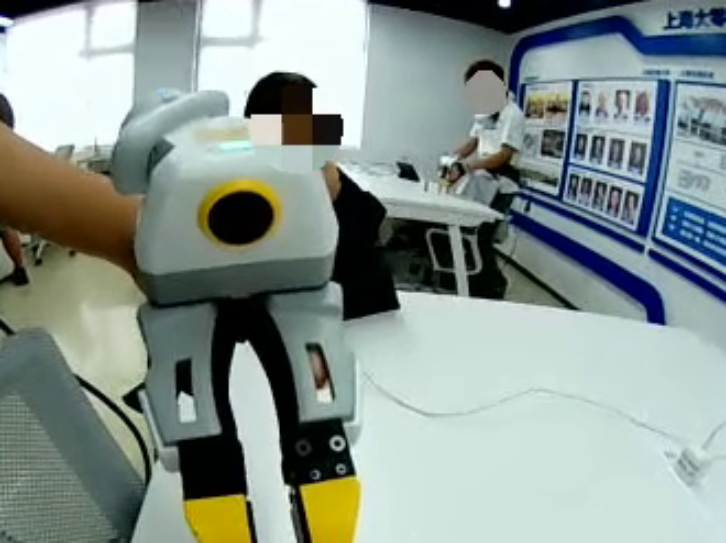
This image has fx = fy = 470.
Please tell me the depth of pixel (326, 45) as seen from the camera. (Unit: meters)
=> 4.2
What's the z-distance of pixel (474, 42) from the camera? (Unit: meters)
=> 4.3
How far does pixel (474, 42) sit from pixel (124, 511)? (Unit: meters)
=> 5.0
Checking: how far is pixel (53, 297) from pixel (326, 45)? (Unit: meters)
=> 3.3
